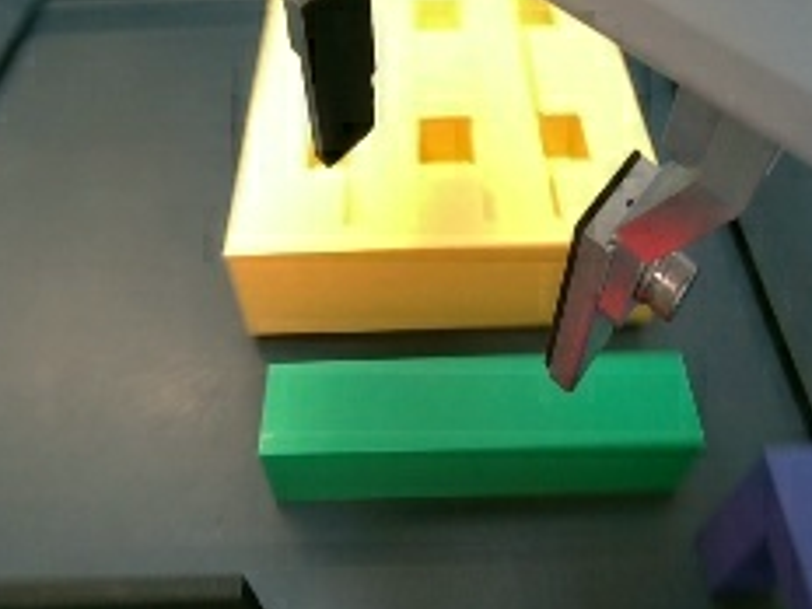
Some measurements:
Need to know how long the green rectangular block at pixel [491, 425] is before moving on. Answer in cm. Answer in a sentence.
Measured along its longest side, the green rectangular block at pixel [491, 425] is about 20 centimeters.
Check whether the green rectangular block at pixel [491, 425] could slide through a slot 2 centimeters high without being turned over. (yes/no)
No
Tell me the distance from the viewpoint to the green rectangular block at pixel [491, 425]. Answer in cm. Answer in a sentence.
Along the camera's viewing axis, the green rectangular block at pixel [491, 425] is 25 centimeters out.
